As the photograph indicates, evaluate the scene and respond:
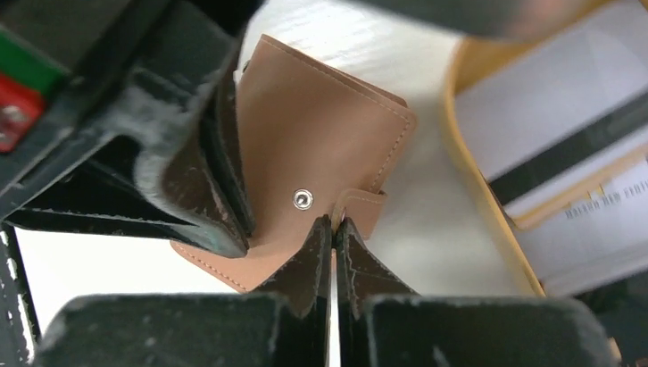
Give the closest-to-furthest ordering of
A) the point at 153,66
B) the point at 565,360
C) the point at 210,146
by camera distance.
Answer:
the point at 565,360
the point at 153,66
the point at 210,146

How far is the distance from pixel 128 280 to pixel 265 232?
0.091m

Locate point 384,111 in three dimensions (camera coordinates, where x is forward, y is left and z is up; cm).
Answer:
(14.7, -2.3, 2.8)

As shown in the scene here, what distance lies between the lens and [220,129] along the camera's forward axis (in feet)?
0.333

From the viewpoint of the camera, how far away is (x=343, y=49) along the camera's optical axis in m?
0.174

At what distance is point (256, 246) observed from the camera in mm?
158

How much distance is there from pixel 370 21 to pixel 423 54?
2.8 centimetres

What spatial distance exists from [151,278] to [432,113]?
0.518ft

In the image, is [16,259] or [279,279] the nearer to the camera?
[279,279]

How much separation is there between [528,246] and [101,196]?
0.515 ft

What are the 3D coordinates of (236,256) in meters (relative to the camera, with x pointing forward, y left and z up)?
(0.154, 0.035, -0.029)

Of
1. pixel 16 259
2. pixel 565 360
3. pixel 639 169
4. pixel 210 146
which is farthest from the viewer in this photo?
pixel 16 259

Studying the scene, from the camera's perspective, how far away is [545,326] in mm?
31

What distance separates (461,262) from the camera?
0.170m

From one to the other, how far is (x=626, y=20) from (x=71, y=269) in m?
0.278

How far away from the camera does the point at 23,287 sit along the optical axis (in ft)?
0.685

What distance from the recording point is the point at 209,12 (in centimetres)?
6.6

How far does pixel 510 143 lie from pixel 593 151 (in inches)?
1.23

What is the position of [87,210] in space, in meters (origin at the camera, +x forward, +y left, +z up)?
(0.110, 0.066, -0.007)

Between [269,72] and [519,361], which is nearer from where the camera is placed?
[519,361]

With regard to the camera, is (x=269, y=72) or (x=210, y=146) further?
(x=269, y=72)

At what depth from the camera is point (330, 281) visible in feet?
0.299

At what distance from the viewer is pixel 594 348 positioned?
30mm
